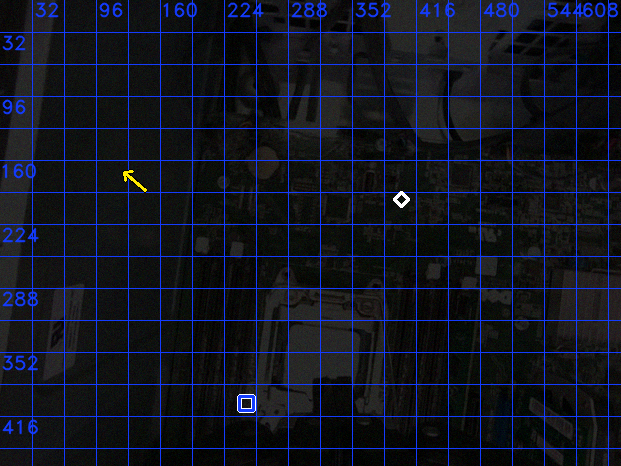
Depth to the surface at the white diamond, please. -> 23.9 cm
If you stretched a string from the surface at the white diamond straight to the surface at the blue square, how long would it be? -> 15.8 cm
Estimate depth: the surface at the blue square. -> 23.6 cm
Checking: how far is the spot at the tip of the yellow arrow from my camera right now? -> 15.7 cm
